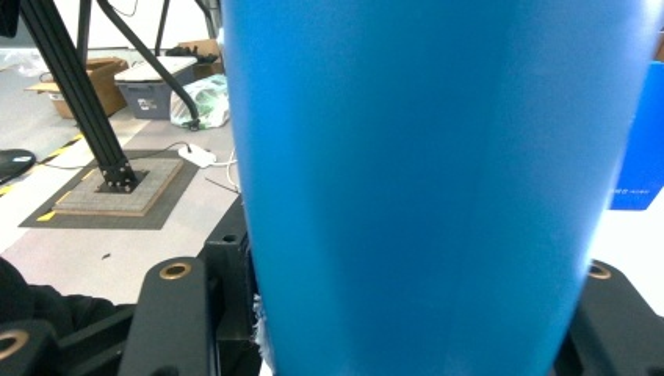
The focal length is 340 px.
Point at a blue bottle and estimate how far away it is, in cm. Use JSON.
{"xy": [433, 113], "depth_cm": 4.4}
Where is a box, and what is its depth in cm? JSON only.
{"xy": [104, 66], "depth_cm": 216.1}
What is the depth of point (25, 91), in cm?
270.0
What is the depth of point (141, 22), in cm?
278.8
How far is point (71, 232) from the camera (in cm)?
132.0
